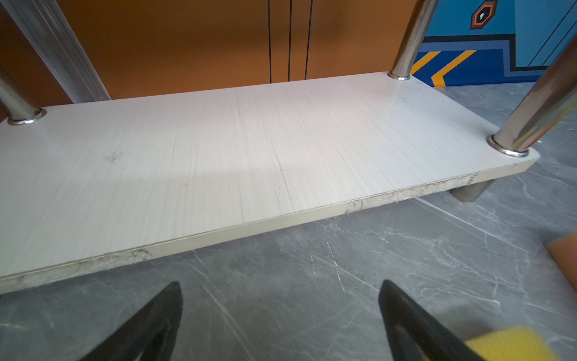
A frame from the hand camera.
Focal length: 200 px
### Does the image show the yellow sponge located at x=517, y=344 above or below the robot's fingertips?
below

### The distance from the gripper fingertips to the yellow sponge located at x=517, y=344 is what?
around 153 mm

